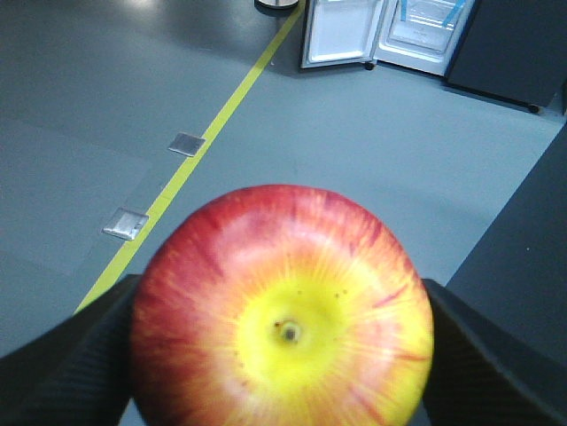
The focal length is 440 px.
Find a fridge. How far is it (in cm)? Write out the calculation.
Position in the image: (414, 35)
Edge pixels: (304, 37), (459, 37)
Size in the image = 459 - 304 = 155 px
Real size ~ 75.2 cm
Distance = focal length * real size / size in the image = 440 * 75.2 / 155 = 213.5 cm
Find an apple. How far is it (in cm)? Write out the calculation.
Position in the image: (282, 310)
Edge pixels: (134, 305), (429, 305)
Size in the image = 429 - 134 = 295 px
Real size ~ 7.0 cm
Distance = focal length * real size / size in the image = 440 * 7.0 / 295 = 10.4 cm
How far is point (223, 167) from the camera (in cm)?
176.9
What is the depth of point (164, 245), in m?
0.12
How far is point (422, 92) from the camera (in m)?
2.18
